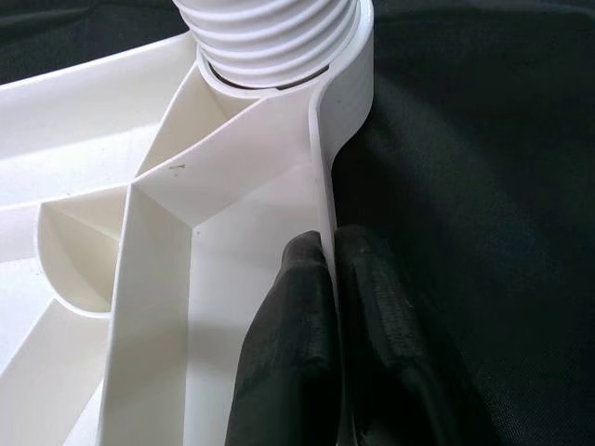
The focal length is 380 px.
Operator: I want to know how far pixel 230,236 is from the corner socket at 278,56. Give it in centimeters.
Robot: approximately 6.9 centimeters
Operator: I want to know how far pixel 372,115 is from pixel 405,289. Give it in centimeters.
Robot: approximately 10.5 centimeters
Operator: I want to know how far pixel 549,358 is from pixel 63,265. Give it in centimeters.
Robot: approximately 16.4 centimeters
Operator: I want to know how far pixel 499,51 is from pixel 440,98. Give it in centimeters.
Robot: approximately 3.2 centimeters
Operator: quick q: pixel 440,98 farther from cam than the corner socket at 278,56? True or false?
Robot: true
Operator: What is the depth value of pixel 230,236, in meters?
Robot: approximately 0.149 meters
